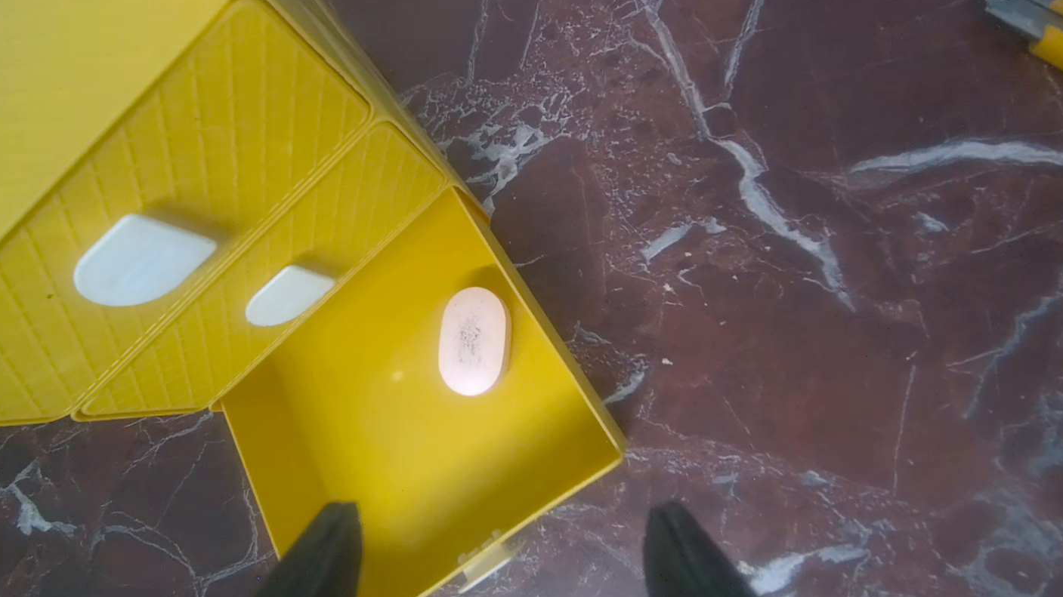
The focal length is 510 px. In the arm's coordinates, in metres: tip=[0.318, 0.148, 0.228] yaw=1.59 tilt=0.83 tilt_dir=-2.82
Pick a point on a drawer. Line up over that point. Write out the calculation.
Drawer: pixel (372, 192)
Where the gripper would land: (601, 465)
Offset right in the image ≈ -0.095 m
Offset up in the image ≈ 0.112 m
Image right, in the arm's axes = (cos(yaw), sin(yaw)) = (cos(1.59), sin(1.59)) = (-0.019, 1.000)
Image up, in the arm's axes = (-sin(yaw), cos(yaw)) = (-1.000, -0.019)
Move = offset right · image right + offset up · image up = -0.095 · (-0.019, 1.000) + 0.112 · (-1.000, -0.019) = (-0.110, -0.097) m
Goal = tip + move = (0.318, 0.148) + (-0.110, -0.097) = (0.208, 0.051) m
Length of the move = √((-0.110)² + (-0.097)²) = 0.147 m
Lined up already (within 0.02 m)? 0.147 ≥ 0.02, so no
